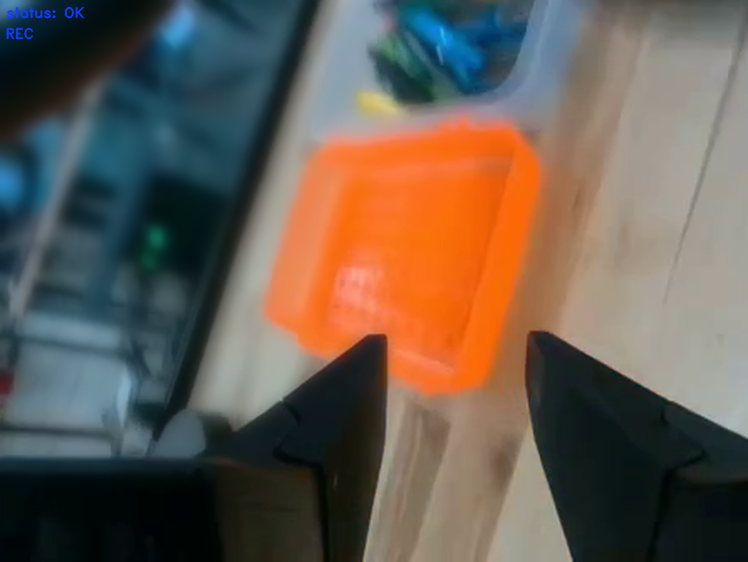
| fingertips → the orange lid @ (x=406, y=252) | 233 mm |
